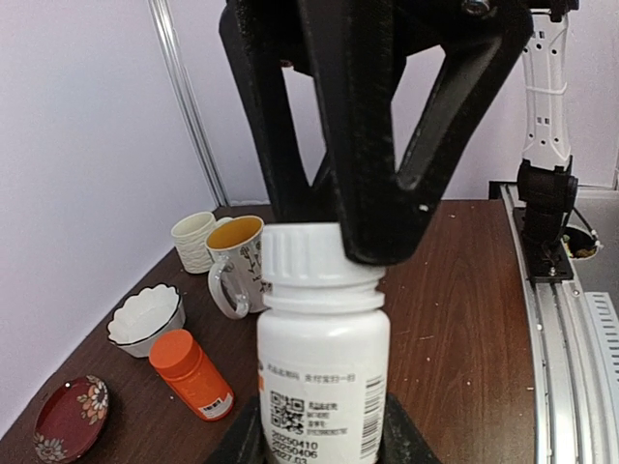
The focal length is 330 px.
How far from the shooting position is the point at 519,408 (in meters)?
0.249

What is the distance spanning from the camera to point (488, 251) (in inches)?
18.09

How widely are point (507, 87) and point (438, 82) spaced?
617 mm

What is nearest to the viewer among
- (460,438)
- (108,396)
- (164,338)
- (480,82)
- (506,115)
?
(480,82)

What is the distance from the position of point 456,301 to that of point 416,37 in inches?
14.58

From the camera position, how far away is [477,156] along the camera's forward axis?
0.615 m

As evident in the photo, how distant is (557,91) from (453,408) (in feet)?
1.199

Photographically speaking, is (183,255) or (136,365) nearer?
(136,365)

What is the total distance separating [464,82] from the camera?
0.211ft

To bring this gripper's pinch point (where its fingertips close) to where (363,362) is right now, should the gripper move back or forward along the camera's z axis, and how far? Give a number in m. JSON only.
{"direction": "back", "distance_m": 0.029}

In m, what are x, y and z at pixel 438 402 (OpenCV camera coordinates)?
(0.121, 0.162, 0.285)

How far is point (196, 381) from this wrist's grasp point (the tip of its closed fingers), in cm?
24.3

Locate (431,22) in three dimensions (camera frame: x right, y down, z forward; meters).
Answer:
(0.028, -0.054, 0.064)

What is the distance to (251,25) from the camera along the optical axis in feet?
0.260

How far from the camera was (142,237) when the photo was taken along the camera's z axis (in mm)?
666

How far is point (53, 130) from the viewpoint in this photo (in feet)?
1.482

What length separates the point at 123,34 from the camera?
1.835 ft

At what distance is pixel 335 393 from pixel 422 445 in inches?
0.99

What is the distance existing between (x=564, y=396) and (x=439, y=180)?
329mm

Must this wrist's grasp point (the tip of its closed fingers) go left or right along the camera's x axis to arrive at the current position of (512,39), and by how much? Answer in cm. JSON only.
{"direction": "right", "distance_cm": 4.6}

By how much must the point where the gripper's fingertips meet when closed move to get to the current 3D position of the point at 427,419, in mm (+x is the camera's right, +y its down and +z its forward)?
(106, 120, 181)

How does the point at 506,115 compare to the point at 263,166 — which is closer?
the point at 263,166

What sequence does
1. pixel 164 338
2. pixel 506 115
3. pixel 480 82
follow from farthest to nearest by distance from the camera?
pixel 506 115, pixel 164 338, pixel 480 82

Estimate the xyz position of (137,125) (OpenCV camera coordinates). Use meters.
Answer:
(-0.416, -0.270, 0.640)

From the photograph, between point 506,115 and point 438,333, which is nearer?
point 438,333

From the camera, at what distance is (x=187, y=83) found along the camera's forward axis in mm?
735

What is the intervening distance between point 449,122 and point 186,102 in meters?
0.856
